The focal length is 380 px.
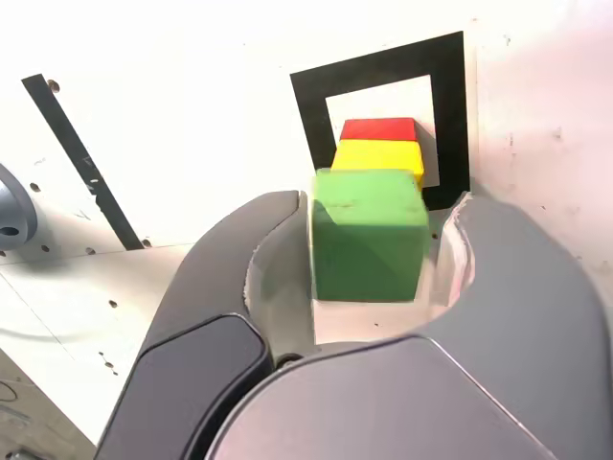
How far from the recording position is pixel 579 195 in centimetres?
22.9

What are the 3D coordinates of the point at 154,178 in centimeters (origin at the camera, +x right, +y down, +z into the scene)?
(-11.5, -4.0, 28.7)

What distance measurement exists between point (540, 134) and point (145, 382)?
9.40 inches

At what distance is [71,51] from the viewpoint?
244 mm

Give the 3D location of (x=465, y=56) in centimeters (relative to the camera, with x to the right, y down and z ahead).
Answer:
(8.8, -9.5, 20.2)

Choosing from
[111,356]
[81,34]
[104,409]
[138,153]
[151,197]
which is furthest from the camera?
[104,409]

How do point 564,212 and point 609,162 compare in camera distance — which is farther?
point 564,212

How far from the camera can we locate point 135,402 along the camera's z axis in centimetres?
6.2

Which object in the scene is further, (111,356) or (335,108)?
(111,356)

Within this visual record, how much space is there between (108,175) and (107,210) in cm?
3.5

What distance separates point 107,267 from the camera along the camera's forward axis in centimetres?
35.4

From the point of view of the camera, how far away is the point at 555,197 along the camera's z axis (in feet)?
0.766

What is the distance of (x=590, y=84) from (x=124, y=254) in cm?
36.0

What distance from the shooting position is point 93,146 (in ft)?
0.922

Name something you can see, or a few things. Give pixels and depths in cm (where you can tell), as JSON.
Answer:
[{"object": "red cube", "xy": [380, 127], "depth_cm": 21.1}, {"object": "green cube", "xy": [369, 240]}, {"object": "yellow cube", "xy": [378, 155]}]

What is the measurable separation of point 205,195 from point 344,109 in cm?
12.4

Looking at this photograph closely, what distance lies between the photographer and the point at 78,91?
259mm

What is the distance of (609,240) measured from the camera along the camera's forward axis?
0.241m
